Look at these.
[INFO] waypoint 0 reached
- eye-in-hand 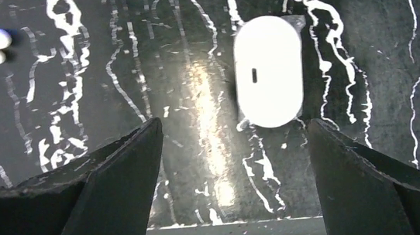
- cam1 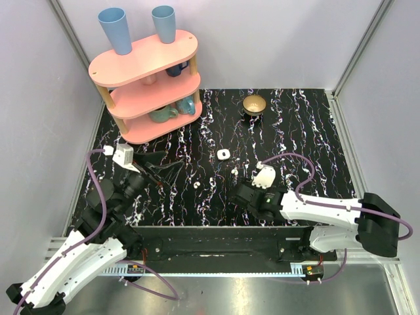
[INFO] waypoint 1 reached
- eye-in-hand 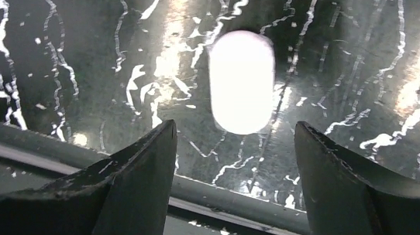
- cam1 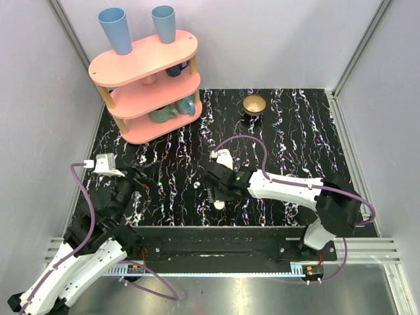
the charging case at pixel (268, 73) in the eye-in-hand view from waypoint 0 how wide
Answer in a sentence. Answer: The estimated width of the charging case at pixel (268, 73) in the eye-in-hand view from waypoint 0 is 41 mm.
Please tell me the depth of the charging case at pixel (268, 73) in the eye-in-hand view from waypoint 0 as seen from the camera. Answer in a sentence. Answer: From where the picture was taken, the charging case at pixel (268, 73) in the eye-in-hand view from waypoint 0 is about 179 mm away.
